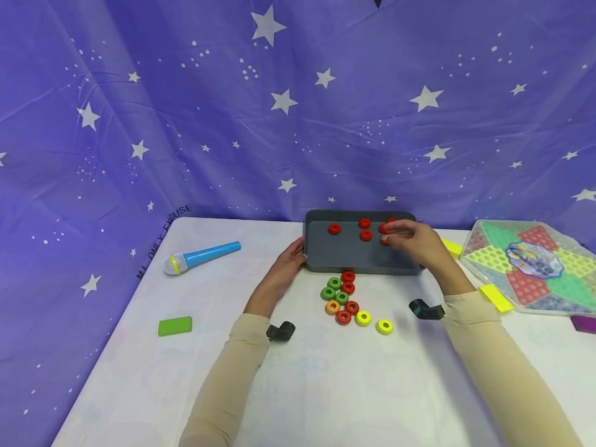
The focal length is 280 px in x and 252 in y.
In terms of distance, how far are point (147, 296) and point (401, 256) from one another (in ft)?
1.877

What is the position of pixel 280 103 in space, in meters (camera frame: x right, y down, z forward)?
(-0.030, -0.235, 0.500)

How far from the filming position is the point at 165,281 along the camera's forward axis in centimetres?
62.4

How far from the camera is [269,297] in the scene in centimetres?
53.0

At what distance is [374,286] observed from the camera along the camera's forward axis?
613 mm

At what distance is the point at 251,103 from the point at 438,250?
432 mm

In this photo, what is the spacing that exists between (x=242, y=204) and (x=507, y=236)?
0.651 meters

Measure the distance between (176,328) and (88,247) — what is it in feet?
0.760

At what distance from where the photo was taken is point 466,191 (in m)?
0.650

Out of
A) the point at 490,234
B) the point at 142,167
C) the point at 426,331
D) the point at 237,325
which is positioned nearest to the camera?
the point at 237,325

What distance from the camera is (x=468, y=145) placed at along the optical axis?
548 millimetres

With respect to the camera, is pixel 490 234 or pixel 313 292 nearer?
pixel 313 292

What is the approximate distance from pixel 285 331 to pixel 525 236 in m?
0.612

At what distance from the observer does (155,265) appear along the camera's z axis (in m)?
0.652

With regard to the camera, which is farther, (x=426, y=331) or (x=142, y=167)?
(x=142, y=167)

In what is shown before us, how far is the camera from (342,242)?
69.4cm

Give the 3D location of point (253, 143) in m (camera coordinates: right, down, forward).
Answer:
(-0.091, -0.181, 0.577)

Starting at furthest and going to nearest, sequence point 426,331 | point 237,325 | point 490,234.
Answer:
point 490,234
point 426,331
point 237,325

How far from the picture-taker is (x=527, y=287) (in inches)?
23.41

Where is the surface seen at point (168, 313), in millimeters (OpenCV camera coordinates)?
(-268, 206, 574)

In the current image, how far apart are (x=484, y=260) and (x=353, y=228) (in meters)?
0.291

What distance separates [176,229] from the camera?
729mm
